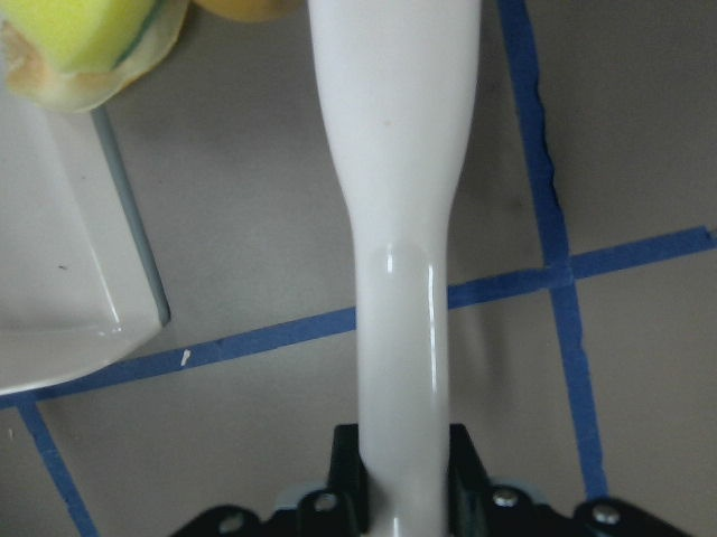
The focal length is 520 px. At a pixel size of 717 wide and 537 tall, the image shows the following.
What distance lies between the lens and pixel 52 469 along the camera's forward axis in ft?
0.805

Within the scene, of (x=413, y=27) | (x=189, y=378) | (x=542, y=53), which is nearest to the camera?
(x=413, y=27)

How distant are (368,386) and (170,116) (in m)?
0.131

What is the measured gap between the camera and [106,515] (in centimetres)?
25.1

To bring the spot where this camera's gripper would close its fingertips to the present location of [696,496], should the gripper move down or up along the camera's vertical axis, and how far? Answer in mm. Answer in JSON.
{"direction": "down", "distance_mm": 40}

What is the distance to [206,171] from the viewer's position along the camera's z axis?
0.199 metres

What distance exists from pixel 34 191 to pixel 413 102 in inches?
6.51

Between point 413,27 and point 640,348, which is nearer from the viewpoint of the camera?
point 413,27

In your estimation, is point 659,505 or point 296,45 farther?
point 659,505

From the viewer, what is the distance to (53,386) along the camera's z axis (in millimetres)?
232

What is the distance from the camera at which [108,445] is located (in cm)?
23.9

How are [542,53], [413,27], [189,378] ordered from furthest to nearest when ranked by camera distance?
[189,378], [542,53], [413,27]

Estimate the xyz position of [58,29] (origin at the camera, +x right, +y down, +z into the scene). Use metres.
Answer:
(-0.085, -0.068, 0.147)

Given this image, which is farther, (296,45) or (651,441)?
(651,441)

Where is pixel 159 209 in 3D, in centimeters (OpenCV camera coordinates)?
(-7.9, -2.4, 20.4)

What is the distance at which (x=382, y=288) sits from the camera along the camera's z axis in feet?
0.398

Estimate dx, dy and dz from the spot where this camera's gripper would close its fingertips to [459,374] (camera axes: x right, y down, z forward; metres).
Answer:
(0.029, -0.015, 0.055)

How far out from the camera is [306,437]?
23.0 cm

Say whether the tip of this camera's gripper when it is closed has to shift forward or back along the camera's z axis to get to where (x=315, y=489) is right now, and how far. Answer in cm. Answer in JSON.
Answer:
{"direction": "back", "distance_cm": 4.1}

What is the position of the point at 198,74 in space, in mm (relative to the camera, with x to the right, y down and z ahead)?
(-58, -71, 188)

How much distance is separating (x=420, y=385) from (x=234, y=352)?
0.119 metres

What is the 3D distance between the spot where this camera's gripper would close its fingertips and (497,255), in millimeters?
85

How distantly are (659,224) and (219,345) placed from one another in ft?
0.588

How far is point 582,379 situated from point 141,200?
190 millimetres

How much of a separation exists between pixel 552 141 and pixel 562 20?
40 millimetres

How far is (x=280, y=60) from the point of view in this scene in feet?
0.605

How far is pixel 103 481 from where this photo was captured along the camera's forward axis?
0.804 feet
